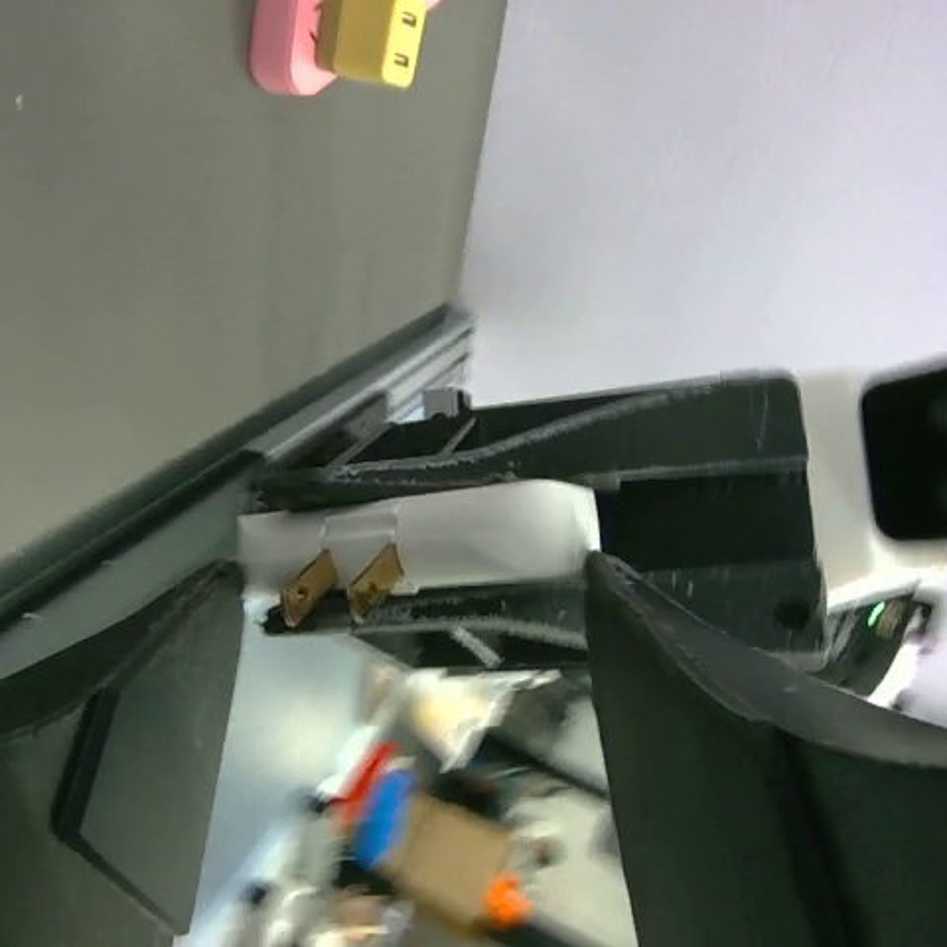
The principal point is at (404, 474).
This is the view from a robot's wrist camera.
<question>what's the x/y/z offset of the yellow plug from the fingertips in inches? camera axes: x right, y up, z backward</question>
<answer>-0.7, 9.0, -8.6</answer>
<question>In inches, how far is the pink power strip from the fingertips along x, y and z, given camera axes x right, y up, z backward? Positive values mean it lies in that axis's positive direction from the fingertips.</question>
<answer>-2.6, 8.8, -9.3</answer>
